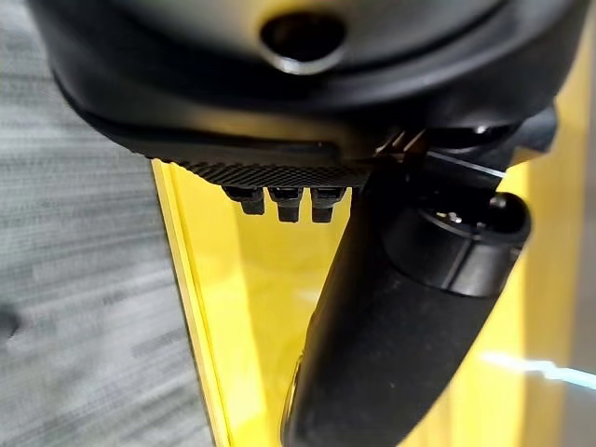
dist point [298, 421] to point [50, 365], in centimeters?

62.0

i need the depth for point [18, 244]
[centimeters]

45.9

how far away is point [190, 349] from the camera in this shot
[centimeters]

66.6

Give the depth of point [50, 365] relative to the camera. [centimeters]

49.7

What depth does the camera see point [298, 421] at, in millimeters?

115

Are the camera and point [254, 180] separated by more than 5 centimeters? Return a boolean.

true

